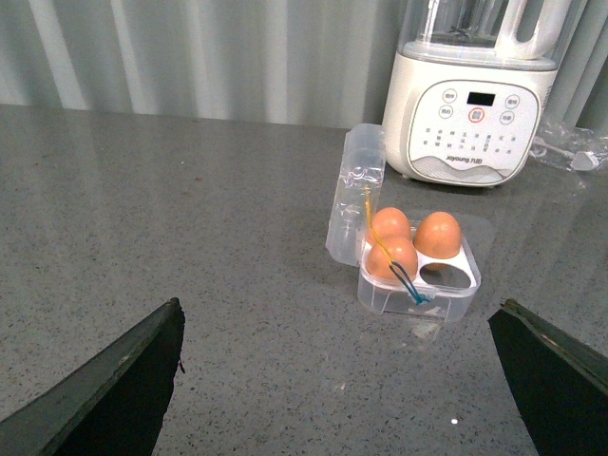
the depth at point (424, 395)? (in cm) ~26 cm
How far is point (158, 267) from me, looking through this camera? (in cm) ~37 cm
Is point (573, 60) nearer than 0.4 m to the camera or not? no
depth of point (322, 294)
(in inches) ~14 in
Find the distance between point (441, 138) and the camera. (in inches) ~19 in
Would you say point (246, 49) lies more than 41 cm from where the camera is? yes
